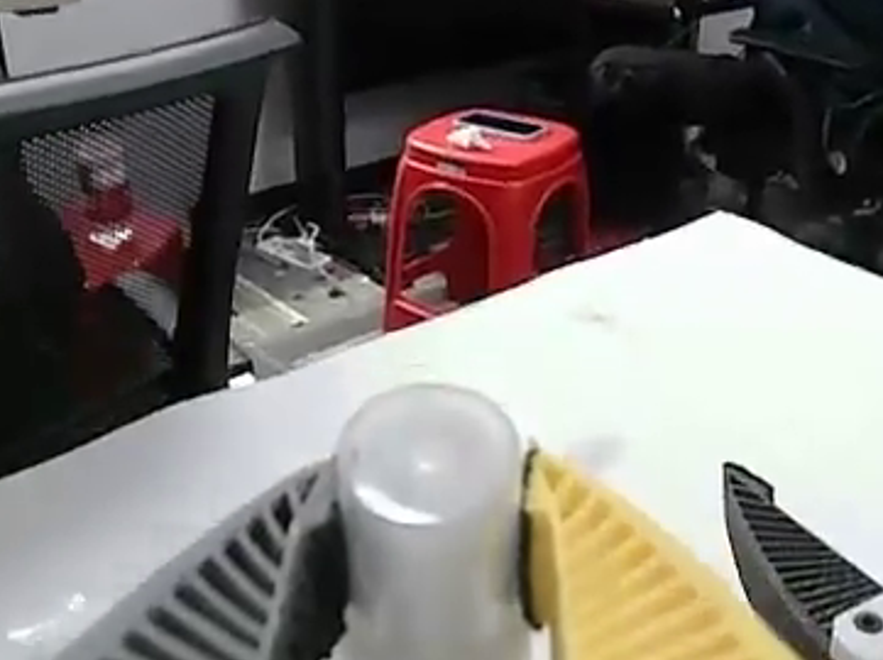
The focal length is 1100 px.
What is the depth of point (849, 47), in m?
1.813
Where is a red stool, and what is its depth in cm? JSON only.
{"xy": [505, 165], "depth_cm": 177.6}
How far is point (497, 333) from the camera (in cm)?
65.9
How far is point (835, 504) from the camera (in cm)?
51.5
